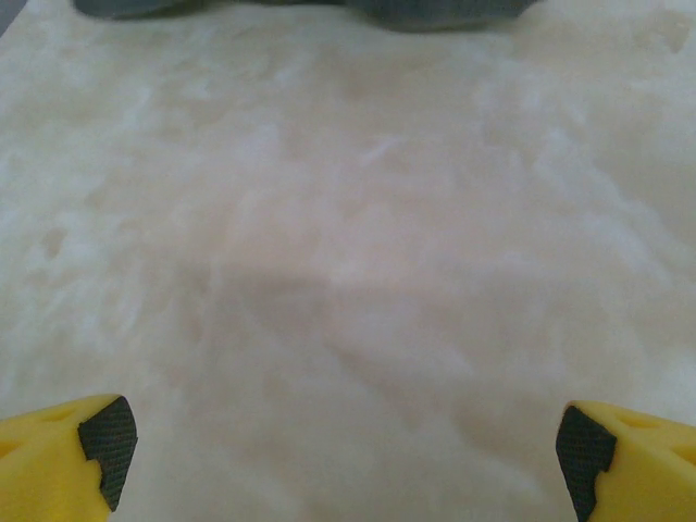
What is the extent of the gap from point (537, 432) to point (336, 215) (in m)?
0.093

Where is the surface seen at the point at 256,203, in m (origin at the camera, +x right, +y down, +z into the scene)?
(-0.032, -0.023, 0.164)

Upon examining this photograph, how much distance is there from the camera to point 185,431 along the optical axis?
0.134m

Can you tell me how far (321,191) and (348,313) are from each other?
0.160 ft

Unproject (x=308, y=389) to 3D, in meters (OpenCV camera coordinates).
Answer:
(-0.010, 0.039, 0.132)

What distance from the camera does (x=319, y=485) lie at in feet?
0.397

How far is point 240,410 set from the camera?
133 millimetres

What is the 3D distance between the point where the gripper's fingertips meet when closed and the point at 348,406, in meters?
0.036

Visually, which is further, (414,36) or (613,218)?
(414,36)

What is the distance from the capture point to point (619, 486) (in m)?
0.075

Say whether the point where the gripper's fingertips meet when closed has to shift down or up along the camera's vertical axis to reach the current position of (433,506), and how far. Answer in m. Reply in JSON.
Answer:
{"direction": "down", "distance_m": 0.031}

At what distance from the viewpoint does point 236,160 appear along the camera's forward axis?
6.84 inches

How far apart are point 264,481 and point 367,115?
0.445 feet

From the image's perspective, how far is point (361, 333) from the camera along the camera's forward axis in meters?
0.137

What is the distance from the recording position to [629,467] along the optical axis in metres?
0.072

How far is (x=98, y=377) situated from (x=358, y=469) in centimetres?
9.4

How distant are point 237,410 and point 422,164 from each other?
10.6 cm

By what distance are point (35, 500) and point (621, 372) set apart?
0.138m

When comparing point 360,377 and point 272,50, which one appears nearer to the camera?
point 360,377

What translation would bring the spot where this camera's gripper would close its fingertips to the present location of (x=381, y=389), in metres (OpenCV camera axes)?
(0.011, 0.003, 0.035)

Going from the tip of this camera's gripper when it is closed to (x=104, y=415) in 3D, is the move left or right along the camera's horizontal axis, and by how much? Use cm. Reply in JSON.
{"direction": "left", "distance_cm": 4.8}

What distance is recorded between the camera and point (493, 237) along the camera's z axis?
14.2 centimetres

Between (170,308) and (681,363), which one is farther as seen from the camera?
(170,308)

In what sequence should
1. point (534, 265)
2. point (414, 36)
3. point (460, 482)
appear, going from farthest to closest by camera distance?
point (414, 36), point (534, 265), point (460, 482)

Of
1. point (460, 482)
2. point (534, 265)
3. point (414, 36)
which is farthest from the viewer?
point (414, 36)

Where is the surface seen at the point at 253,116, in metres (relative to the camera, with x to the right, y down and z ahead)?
(-0.037, -0.063, 0.181)

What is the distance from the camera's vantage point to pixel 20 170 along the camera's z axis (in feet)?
0.633
